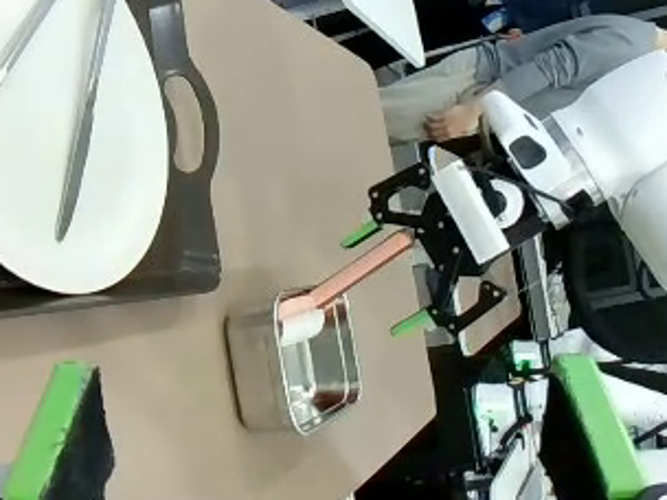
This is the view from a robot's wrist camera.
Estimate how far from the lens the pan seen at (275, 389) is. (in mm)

658 mm

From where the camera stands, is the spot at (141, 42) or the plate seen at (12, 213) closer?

the plate seen at (12, 213)

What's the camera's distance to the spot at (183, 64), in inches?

25.6 in

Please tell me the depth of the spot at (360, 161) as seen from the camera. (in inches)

44.2 in

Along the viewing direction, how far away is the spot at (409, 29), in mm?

1676 mm

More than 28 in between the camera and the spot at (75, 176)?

no

